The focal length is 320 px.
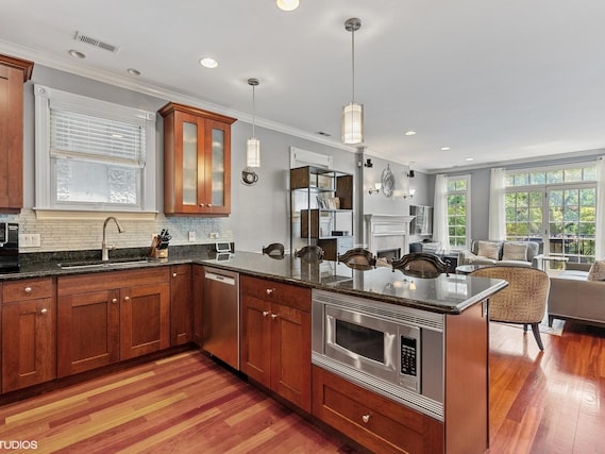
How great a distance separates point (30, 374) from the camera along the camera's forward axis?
7.28ft

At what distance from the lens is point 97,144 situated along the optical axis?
3.05m

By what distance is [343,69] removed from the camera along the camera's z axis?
305cm

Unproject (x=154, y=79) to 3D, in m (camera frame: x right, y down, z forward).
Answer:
(-1.49, -1.48, 3.19)

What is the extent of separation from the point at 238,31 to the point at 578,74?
10.7 ft

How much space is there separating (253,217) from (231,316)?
79.6 inches

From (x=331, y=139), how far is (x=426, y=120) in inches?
60.9

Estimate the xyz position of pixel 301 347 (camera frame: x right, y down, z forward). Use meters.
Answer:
(-0.01, 0.74, 2.00)

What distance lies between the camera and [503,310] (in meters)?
3.48

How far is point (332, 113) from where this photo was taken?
4272 millimetres

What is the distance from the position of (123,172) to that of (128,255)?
845 millimetres

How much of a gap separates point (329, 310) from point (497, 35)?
246 centimetres

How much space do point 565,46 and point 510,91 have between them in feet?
3.17

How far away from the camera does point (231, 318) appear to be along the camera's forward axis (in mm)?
2579

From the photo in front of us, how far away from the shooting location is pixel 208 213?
358 cm

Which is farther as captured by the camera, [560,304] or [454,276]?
[560,304]

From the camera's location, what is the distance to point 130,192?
10.7 feet

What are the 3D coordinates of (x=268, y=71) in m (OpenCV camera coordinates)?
(-0.33, -1.49, 3.09)

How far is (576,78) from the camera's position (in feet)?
10.9

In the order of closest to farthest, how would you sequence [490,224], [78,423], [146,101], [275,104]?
[78,423] → [146,101] → [275,104] → [490,224]

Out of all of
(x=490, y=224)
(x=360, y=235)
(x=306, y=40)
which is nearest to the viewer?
(x=306, y=40)

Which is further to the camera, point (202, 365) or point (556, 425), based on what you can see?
point (202, 365)

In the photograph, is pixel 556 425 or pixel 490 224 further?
pixel 490 224
